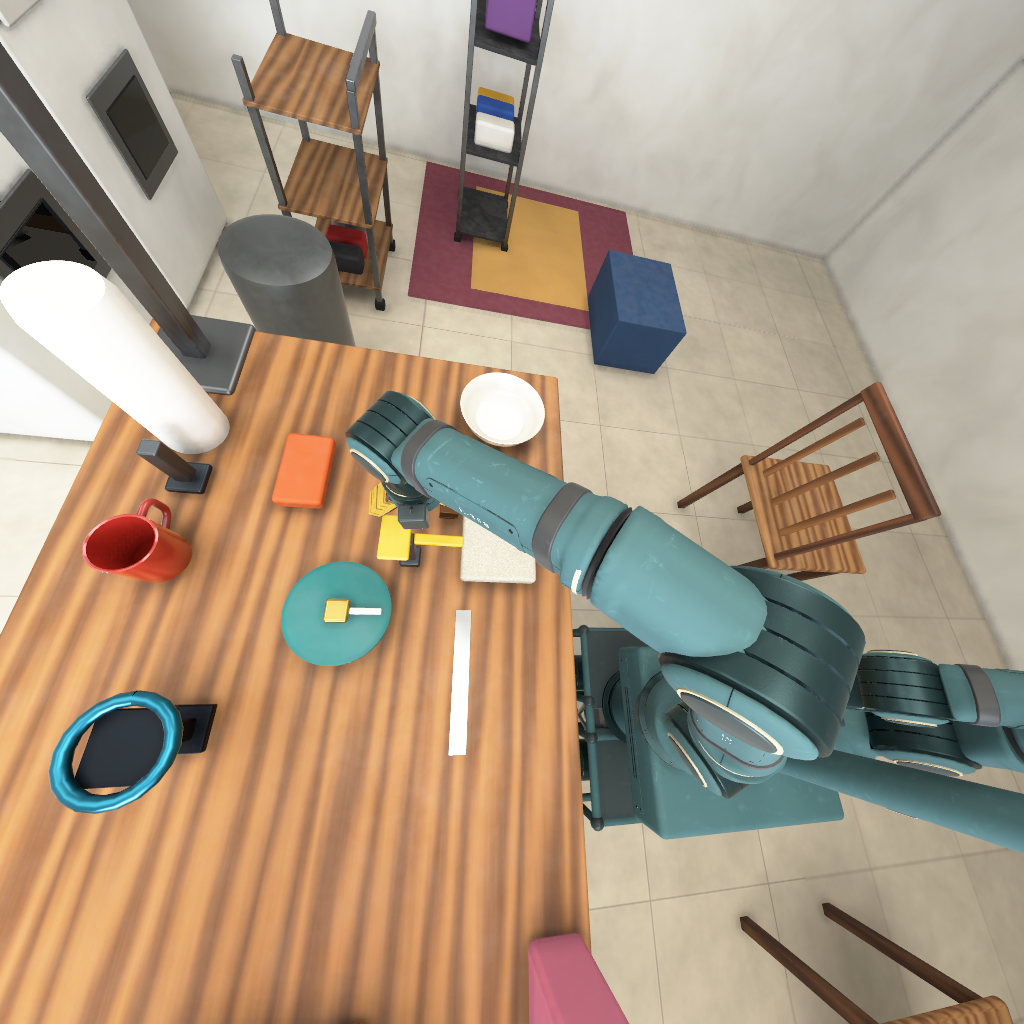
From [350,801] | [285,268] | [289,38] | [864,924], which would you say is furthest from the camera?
[289,38]

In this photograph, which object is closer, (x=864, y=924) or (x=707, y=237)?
(x=864, y=924)

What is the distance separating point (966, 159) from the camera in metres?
2.35

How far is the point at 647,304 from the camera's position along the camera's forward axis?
6.516ft

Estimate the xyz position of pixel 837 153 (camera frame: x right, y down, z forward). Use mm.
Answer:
(2256, -2485, 2540)

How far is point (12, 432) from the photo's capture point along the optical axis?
1.38m

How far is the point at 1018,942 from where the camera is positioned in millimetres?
1514

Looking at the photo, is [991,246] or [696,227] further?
[696,227]

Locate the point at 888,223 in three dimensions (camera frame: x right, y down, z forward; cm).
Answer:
(282.4, -216.4, 274.8)

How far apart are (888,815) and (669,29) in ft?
13.42

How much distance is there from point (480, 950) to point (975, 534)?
130.07 inches

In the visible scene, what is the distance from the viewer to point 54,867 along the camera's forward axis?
17.52 inches

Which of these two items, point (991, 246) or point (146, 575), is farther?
point (991, 246)

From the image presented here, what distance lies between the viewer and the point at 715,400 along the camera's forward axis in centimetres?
229.4

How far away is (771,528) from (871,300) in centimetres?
283.0

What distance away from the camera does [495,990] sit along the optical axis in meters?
0.49

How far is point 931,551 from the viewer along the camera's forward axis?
7.276ft

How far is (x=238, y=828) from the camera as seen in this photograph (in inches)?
19.34

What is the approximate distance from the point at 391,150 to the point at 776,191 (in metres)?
2.82

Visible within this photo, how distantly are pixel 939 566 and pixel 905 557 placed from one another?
0.807ft

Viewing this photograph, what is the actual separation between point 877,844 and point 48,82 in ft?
13.05

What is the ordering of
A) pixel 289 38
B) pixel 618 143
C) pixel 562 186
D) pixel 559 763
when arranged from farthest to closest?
pixel 562 186
pixel 618 143
pixel 289 38
pixel 559 763

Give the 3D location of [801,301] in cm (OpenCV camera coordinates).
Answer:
(229.9, -167.2, 291.0)
